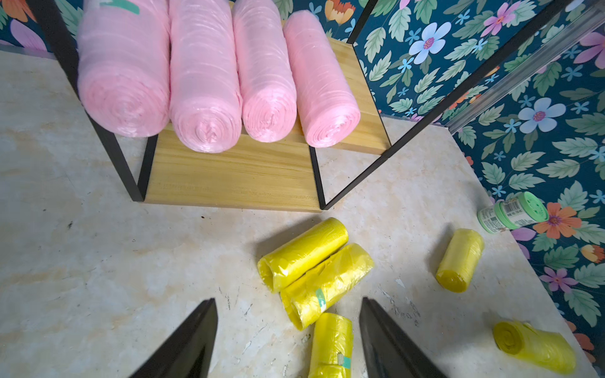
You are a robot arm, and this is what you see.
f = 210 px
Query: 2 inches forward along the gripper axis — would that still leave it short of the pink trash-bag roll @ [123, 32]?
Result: yes
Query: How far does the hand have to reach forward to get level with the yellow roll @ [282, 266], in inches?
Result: Looking down the gripper's axis, the fingertips are behind the yellow roll @ [282, 266] by 5.6 inches.
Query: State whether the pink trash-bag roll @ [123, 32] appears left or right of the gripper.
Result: Relative to my fingers, the pink trash-bag roll @ [123, 32] is on my left.
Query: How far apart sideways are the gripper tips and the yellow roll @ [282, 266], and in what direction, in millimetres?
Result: The arm's lateral step to align the jaws with the yellow roll @ [282, 266] is 13 millimetres to the left.
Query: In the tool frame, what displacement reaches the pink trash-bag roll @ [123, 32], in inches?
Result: In the end effector's frame, the offset from the fingertips to the pink trash-bag roll @ [123, 32] is 4.0 inches to the left, 4.4 inches up and 3.6 inches forward.
